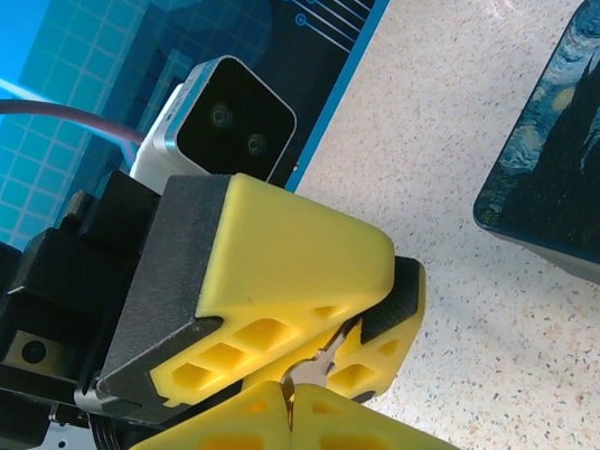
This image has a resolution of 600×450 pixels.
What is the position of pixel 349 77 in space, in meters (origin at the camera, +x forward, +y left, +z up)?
(0.690, -0.077, 0.227)

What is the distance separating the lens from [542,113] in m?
0.217

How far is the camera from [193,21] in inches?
25.49

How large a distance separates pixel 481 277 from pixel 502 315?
0.111ft

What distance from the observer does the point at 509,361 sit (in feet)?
0.846

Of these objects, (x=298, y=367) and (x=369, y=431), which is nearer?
(x=369, y=431)

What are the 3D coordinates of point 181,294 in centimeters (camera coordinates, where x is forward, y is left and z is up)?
(8.9, 2.4, -1.4)

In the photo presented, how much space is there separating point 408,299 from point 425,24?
20.17 inches

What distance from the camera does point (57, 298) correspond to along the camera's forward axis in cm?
11.6

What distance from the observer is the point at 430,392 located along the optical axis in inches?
11.68

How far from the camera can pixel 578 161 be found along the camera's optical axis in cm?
18.8

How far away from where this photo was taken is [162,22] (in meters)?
0.635

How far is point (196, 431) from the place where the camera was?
69mm

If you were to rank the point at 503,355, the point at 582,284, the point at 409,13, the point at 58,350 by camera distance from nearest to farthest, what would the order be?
the point at 58,350, the point at 582,284, the point at 503,355, the point at 409,13

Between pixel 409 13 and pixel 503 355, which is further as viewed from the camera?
pixel 409 13

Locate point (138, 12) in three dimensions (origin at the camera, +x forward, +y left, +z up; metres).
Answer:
(0.621, 0.229, 0.299)

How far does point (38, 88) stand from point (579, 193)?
25.82 inches

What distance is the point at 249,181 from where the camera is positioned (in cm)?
9.5

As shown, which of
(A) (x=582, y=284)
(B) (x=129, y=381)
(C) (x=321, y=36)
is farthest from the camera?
(C) (x=321, y=36)

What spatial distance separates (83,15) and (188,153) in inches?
22.63

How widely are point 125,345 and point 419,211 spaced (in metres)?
0.332

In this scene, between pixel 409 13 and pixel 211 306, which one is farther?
pixel 409 13
